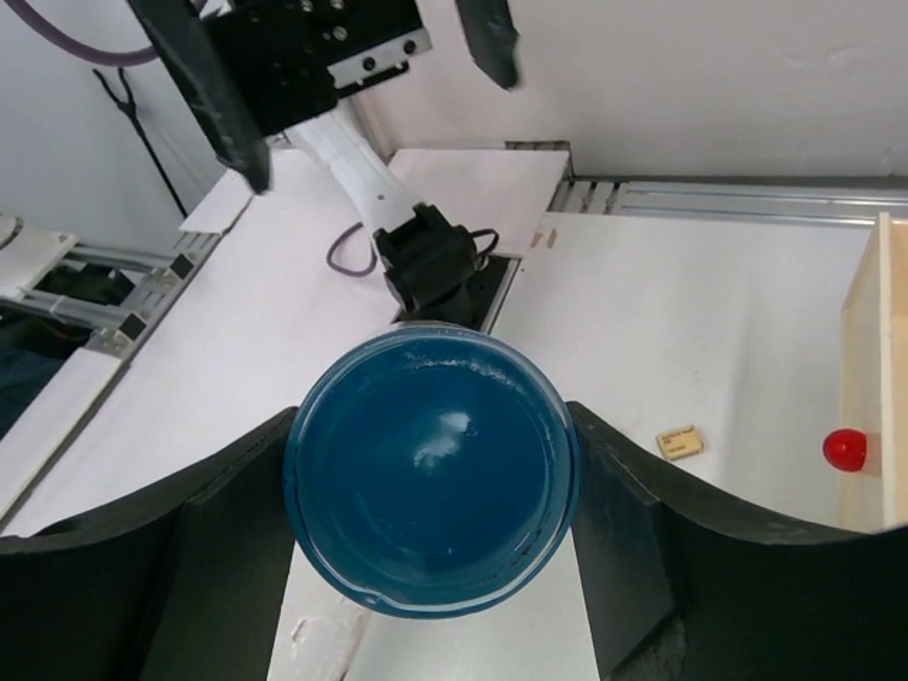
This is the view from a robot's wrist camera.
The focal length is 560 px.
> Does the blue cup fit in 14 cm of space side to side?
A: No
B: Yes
B
